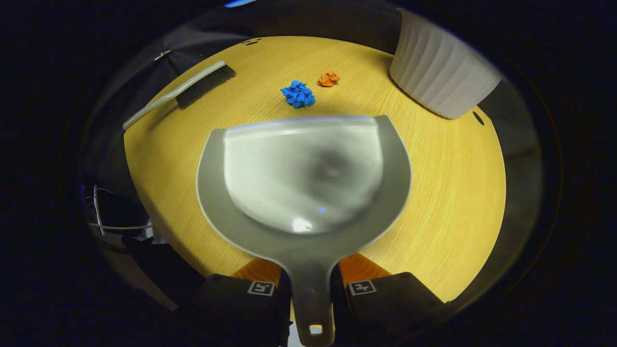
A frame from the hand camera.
Input: what's the real distance the surface at (348,217) to the surface at (310,149)
Answer in mm. Roughly is fine. Leave out the unit.
Output: 94
Input: Between the surface at (428,201) and the surface at (191,221), how far is it in mm? Roughly is fine. Leave out the unit.
Output: 308
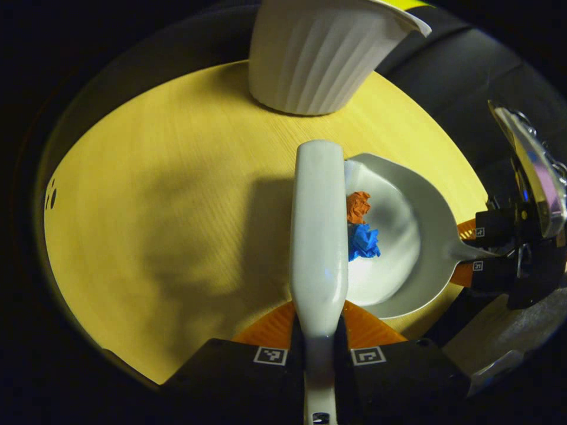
Input: what's the real distance the surface at (195,92) to the surface at (247,257)
Answer in mm. Roughly is fine. Leave out the unit.
Output: 325
Input: Between the surface at (333,101) and the surface at (449,226), how far is it in mm? Roughly is fine. Leave out the unit.
Output: 256
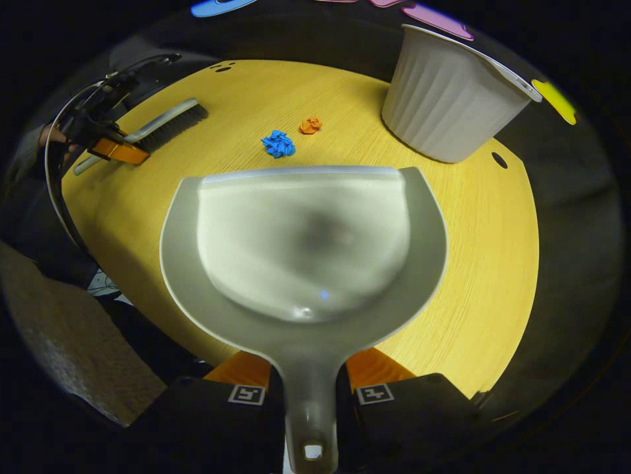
Input: what's the real distance the surface at (390,249) to the surface at (329,346)
Answer in mm. Roughly is fine. Leave out the unit.
Output: 98
Input: Between the surface at (290,85) and the surface at (327,178), how far is it in mm? Roughly is fine. Leave out the unit.
Output: 396
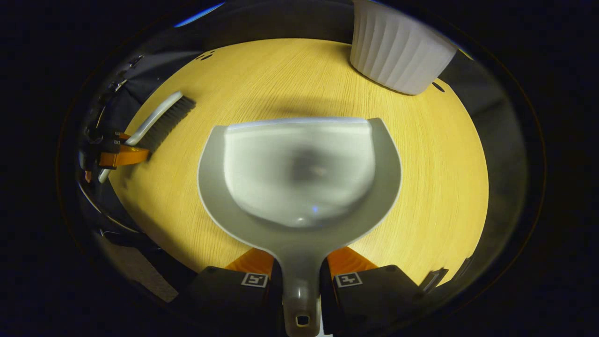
Input: what's the real distance the surface at (339,102) to the surface at (352,195)
Answer in mm. Roughly is fine. Leave out the unit.
Output: 171
Input: Between the surface at (192,260) and the surface at (342,82), how far is it in mm? Roughly is fine. Leave out the unit.
Output: 444
